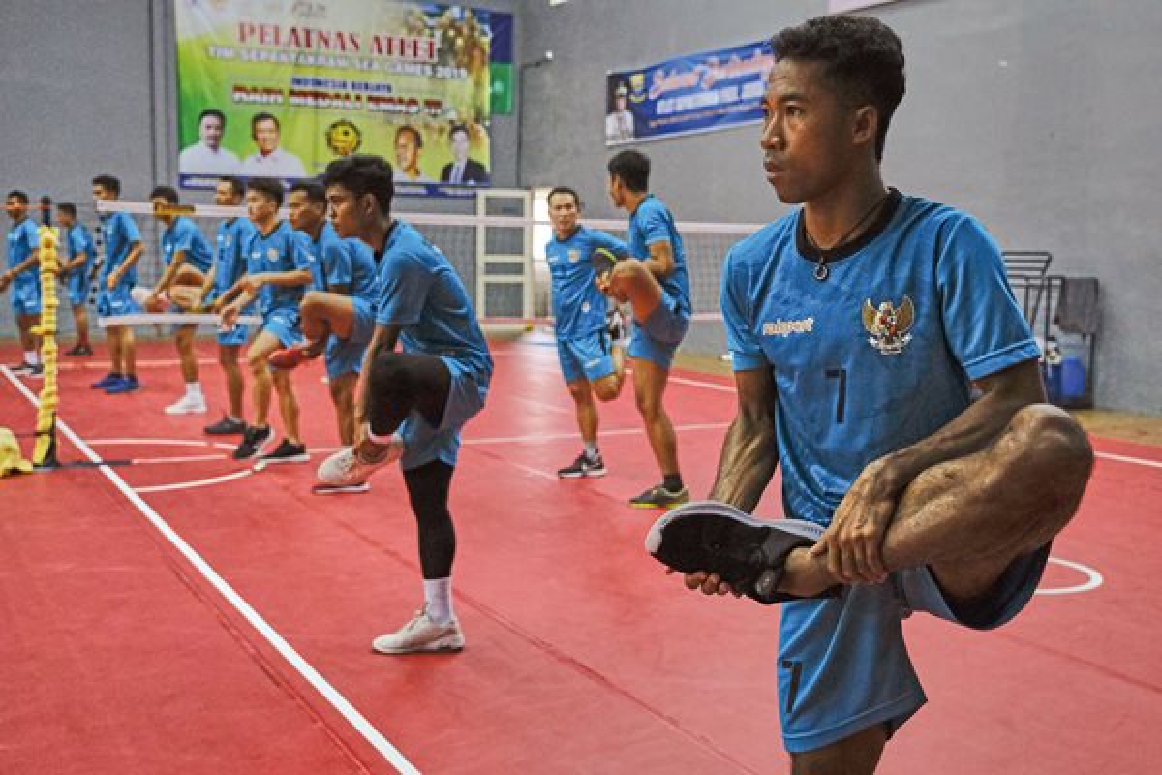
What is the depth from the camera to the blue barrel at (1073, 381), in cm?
1100.0
